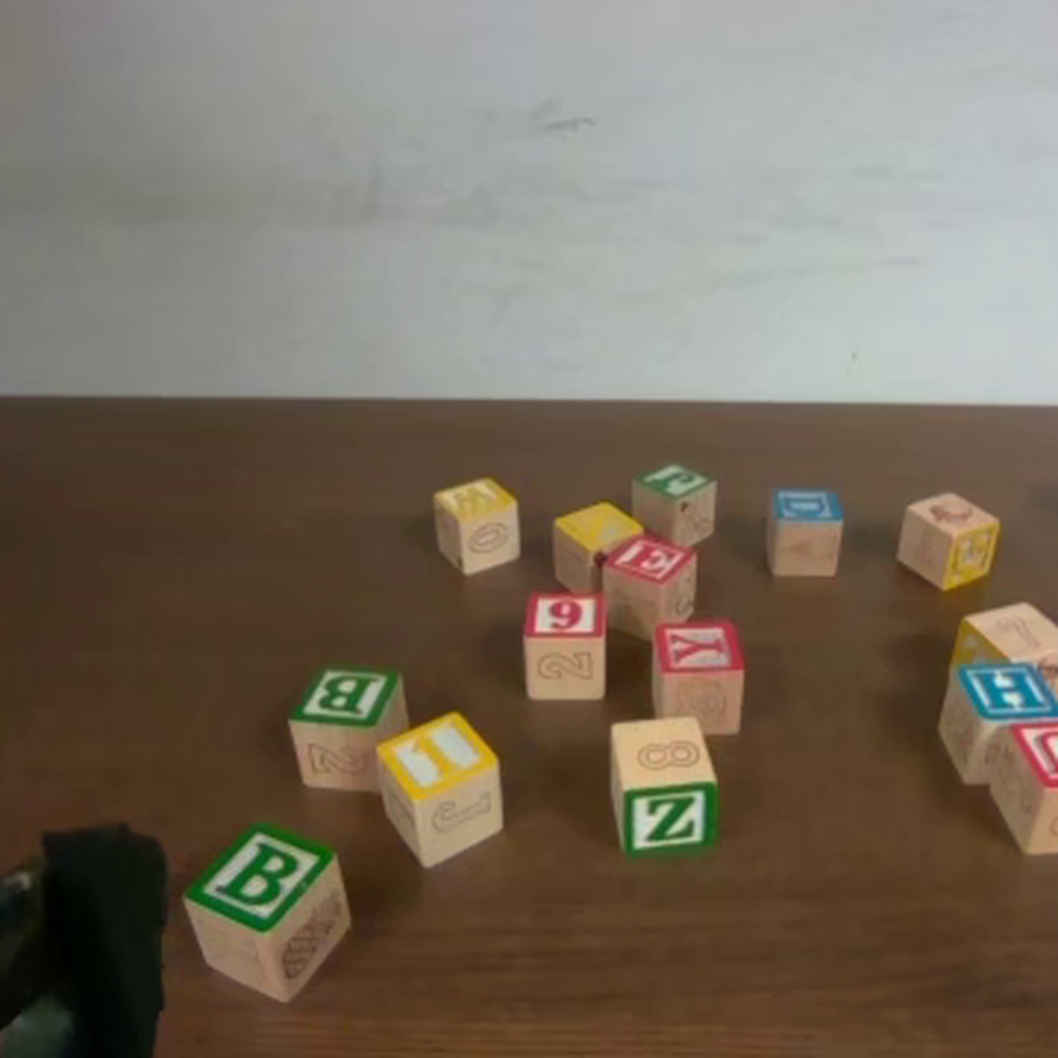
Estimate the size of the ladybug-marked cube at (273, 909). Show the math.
Real size: about 4.4 cm
Edges: (216, 967), (330, 853)
Size in pixels = sqrt((330 - 216)^2 + (967 - 853)^2) = 161 px
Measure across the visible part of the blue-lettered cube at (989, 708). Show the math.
Real size: about 4.2 cm
Edges: (945, 745), (1036, 671)
Size in pixels = sqrt((1036 - 945)^2 + (745 - 671)^2) = 117 px
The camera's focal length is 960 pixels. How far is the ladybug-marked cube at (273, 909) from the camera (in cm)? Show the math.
Depth = focal length * real size / size in pixels = 960 * 4.4 / 161 = 26.2 cm
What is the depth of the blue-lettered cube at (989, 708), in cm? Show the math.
Depth = focal length * real size / size in pixels = 960 * 4.2 / 117 = 34.5 cm
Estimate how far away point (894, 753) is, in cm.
34.9
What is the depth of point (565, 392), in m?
0.624
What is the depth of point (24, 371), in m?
0.619
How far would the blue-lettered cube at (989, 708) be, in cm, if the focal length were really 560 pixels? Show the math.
Depth = focal length * real size / size in pixels = 560 * 4.2 / 117 = 20.1 cm
